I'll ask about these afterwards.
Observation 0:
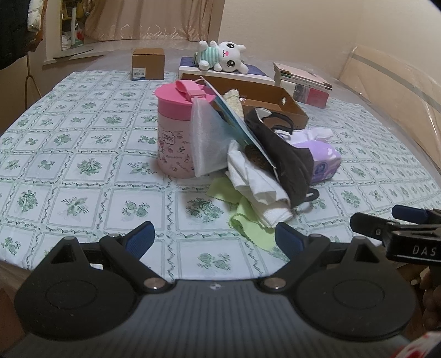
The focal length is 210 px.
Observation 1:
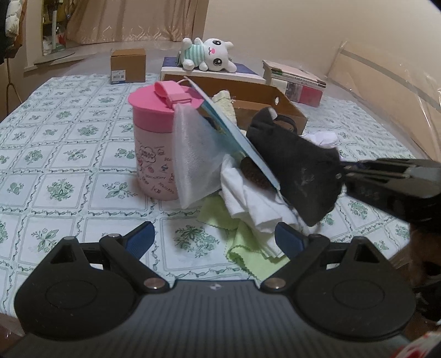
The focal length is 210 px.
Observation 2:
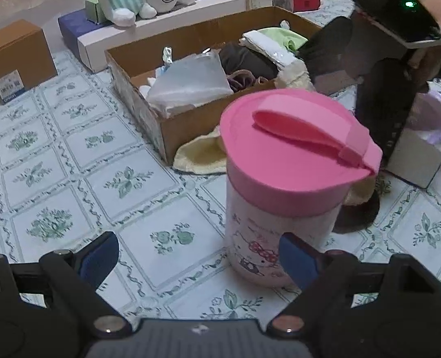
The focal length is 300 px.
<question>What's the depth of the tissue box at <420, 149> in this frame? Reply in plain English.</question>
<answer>The distance from the camera to the tissue box at <420, 149> comes out to 27.1 centimeters.</answer>
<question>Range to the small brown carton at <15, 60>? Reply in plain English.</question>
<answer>The range from the camera to the small brown carton at <15, 60> is 40.9 centimeters.</answer>
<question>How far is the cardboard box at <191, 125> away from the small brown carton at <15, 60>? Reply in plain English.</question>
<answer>In the real scene, the cardboard box at <191, 125> and the small brown carton at <15, 60> are separated by 36.7 centimeters, point to point.</answer>
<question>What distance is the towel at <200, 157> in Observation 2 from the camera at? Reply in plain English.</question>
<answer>The towel at <200, 157> in Observation 2 sits 32.8 centimeters from the camera.</answer>
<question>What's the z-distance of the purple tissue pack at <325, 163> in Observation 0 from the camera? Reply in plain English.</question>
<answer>The camera is separated from the purple tissue pack at <325, 163> in Observation 0 by 33.8 centimeters.</answer>
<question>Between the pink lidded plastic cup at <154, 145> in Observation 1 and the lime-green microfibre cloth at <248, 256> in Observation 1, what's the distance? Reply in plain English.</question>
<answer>The distance from the pink lidded plastic cup at <154, 145> in Observation 1 to the lime-green microfibre cloth at <248, 256> in Observation 1 is 16.6 centimeters.</answer>
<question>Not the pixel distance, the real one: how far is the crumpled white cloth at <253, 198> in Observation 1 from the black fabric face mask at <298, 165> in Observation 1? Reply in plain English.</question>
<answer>As the crow flies, the crumpled white cloth at <253, 198> in Observation 1 to the black fabric face mask at <298, 165> in Observation 1 is 6.0 centimeters.</answer>
